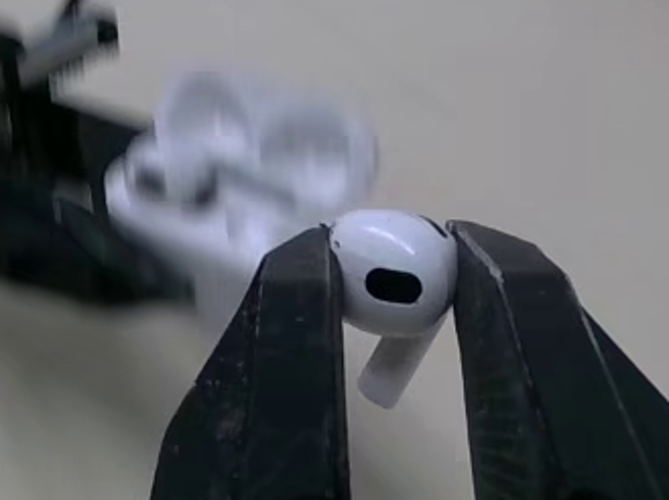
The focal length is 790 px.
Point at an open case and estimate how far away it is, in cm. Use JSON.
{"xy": [234, 179], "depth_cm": 16.6}
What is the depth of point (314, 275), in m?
0.08
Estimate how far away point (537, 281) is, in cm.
7.9
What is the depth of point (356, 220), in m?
0.10
